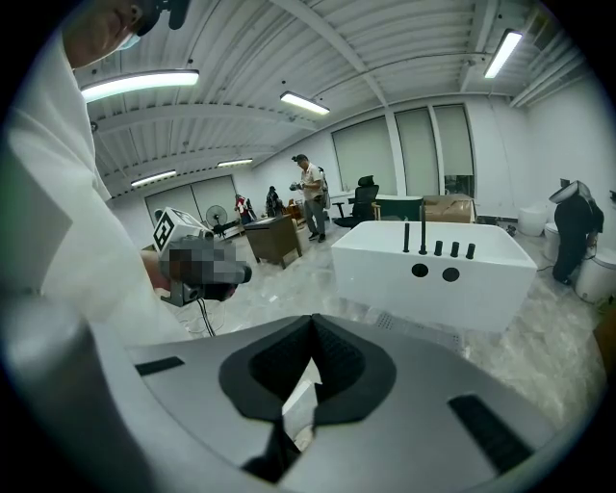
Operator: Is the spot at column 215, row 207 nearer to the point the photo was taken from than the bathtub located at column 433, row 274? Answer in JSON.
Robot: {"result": false}
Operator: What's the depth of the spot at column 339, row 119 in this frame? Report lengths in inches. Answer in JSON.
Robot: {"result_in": 113.2}
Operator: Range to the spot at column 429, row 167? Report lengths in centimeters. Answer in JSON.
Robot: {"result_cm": 249.9}
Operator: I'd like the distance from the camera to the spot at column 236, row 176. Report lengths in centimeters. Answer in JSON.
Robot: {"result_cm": 507.7}
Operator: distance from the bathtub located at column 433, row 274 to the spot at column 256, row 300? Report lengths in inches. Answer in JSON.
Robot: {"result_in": 66.8}
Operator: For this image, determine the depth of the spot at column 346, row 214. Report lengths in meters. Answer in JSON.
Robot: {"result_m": 3.989}
